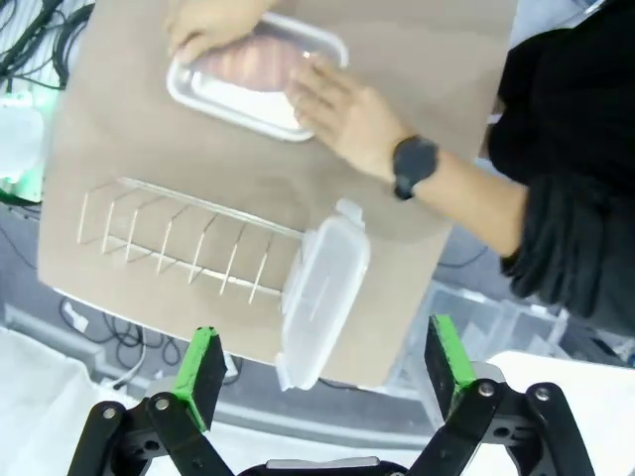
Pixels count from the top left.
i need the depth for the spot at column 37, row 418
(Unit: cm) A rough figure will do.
104
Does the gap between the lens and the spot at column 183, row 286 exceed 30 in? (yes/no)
no
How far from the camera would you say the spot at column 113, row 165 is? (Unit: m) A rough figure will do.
0.44
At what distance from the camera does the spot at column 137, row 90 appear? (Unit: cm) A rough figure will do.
41
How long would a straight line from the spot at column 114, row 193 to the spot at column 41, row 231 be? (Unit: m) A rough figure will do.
0.16
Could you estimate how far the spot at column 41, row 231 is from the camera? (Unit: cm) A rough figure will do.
45
